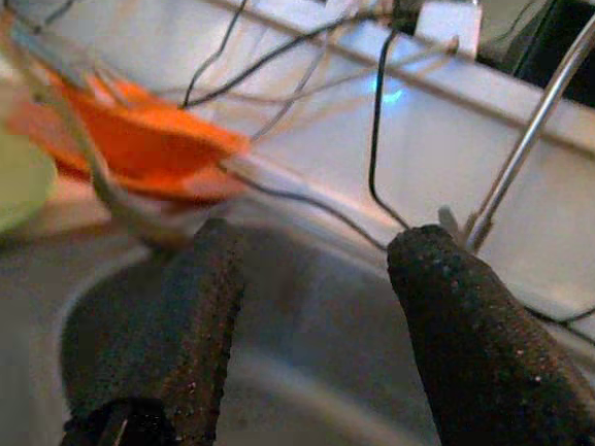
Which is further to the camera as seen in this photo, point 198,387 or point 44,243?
point 44,243

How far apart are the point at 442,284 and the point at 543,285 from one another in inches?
20.23

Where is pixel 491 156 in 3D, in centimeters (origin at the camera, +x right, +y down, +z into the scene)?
(22.8, -7.9, 48.6)

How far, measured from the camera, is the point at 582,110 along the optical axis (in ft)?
1.45

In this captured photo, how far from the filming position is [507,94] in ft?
1.50

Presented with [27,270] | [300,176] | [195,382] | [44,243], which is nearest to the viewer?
[195,382]

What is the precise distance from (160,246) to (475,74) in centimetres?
39.3

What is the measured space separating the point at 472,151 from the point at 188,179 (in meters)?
0.33

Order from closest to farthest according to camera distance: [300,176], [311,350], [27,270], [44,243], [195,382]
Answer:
[195,382] < [27,270] < [44,243] < [311,350] < [300,176]

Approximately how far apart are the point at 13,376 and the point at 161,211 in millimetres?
204

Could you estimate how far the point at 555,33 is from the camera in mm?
536

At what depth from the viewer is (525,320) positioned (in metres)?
0.07

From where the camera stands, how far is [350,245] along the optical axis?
47.4cm

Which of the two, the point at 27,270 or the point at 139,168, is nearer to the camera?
the point at 27,270

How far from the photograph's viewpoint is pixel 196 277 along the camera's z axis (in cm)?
7.3

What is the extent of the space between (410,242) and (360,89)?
0.44 m

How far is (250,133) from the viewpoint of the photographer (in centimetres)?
53.6

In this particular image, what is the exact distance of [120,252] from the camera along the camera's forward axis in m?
0.24

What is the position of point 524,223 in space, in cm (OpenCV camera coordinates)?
(27.2, 0.0, 49.9)

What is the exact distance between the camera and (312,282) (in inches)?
17.62

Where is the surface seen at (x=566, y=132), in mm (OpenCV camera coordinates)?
(294, -100, 452)

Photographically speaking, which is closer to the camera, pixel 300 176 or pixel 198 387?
pixel 198 387

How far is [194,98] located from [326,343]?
344 mm
